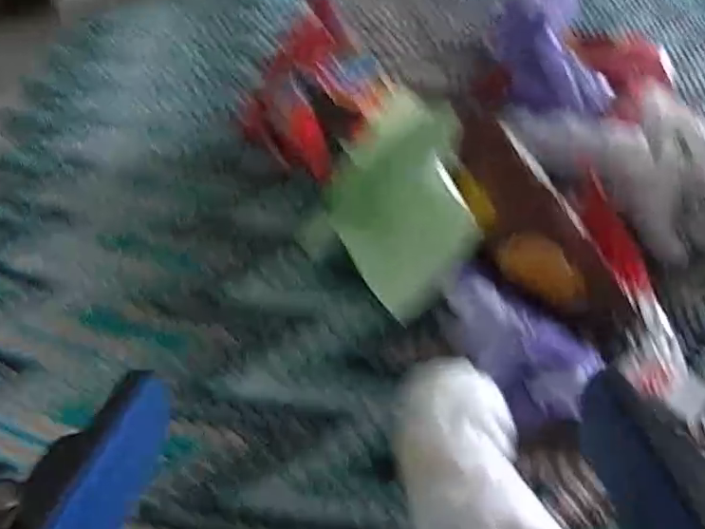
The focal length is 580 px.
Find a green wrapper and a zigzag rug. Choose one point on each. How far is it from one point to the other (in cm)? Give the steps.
Green wrapper: pixel (402, 211), depth ≈ 18.7 cm
Zigzag rug: pixel (156, 258), depth ≈ 22.0 cm
Difference in the image plane ≈ 9.8 cm
Depth difference = 22.0 − 18.7 = 3.3 cm
Total distance = √(difference in the image plane² + depth difference²) = √(9.8² + 3.3²) = 10.3 cm
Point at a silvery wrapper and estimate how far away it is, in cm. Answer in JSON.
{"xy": [696, 182], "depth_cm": 20.4}
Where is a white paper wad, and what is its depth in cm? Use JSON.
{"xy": [478, 496], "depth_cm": 12.3}
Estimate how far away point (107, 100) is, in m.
0.311
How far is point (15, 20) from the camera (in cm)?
163.7
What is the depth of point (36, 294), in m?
0.206
